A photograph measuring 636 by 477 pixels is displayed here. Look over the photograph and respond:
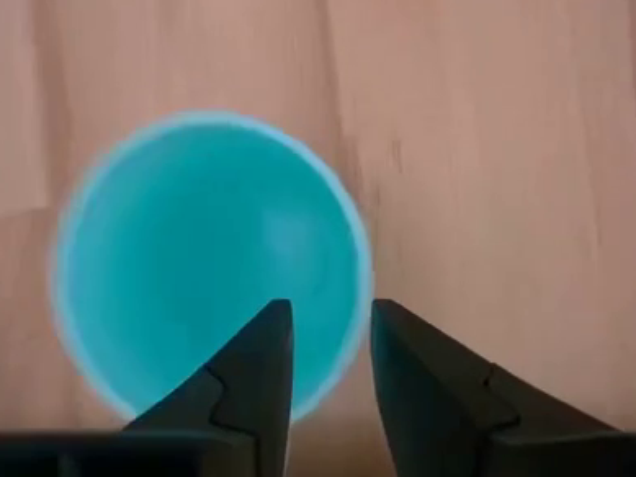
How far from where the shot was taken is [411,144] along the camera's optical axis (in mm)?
216

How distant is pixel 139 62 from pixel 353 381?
0.167 metres

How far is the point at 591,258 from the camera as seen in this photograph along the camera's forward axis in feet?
0.682

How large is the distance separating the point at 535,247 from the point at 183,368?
13.9cm

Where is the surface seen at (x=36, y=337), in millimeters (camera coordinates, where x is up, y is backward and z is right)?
(-46, -239, -130)

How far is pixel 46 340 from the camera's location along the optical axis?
0.783 ft

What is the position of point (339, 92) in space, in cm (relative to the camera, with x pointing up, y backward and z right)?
(6.1, -21.9, 0.8)

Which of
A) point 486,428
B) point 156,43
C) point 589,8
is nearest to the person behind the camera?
point 486,428

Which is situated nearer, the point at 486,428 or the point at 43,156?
the point at 486,428

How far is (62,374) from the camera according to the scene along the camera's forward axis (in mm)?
238

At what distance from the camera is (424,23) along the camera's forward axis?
0.703 ft

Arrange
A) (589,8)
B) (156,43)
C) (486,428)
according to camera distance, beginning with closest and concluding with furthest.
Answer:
(486,428) < (589,8) < (156,43)

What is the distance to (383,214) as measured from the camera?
21.8 centimetres

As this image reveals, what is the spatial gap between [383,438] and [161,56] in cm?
18.9

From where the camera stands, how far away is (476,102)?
212 millimetres

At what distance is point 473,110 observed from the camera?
21.3cm

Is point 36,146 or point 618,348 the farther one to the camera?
point 36,146

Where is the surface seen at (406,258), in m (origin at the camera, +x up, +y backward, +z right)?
(-0.008, -0.217, 0.035)

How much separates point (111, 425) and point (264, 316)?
0.177m

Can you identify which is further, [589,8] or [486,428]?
[589,8]

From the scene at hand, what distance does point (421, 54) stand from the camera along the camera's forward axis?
0.705 ft

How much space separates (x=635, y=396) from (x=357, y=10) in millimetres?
186

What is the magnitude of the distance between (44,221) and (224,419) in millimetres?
214
